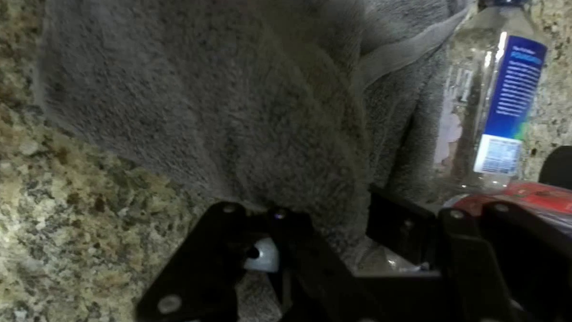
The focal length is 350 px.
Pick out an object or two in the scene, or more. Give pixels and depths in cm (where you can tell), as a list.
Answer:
- speckled bench (71, 239): 23.3 cm
- bottle (497, 90): 26.9 cm
- grey towel (205, 80)

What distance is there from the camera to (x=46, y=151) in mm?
217

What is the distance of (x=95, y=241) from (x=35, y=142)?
74 millimetres

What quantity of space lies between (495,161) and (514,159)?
0.021 metres

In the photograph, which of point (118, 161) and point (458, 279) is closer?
point (458, 279)

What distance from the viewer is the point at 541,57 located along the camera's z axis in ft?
0.870

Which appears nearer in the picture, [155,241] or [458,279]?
[458,279]

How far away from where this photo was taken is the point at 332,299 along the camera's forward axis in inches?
3.02

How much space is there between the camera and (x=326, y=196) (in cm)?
13.9

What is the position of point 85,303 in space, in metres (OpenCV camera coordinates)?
(-0.141, 0.100, 0.246)

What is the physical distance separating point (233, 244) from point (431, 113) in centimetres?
24.4

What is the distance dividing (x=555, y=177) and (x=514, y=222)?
357mm

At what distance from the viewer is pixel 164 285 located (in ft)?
0.292

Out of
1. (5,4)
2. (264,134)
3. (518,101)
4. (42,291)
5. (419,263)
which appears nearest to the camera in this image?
(419,263)

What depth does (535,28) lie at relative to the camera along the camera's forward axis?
0.271 m

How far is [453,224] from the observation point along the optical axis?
0.117 meters

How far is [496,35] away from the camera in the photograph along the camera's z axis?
26.7 centimetres

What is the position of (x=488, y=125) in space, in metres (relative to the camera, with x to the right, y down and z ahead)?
(0.157, -0.028, 0.273)
